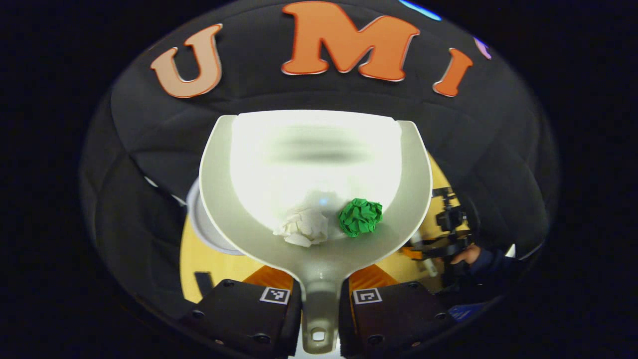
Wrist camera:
**Give the 3D distance separating the dustpan @ (x=314, y=174) and pixel (x=363, y=145).**
6.0 cm

**please estimate depth for pixel (x=363, y=145)**
15.4 cm

**How much distance separates the camera from the dustpan @ (x=314, y=174)?**
15.5 cm

**Calculate the distance from pixel (x=370, y=280) to pixel (x=301, y=191).**
10.7 cm

**Is pixel (x=365, y=293) in front of pixel (x=205, y=189), as seen from the camera?**
yes

**is pixel (x=269, y=211) nearer to camera compared to pixel (x=370, y=280)**
no

**Range to pixel (x=301, y=191)?**
15.3 cm

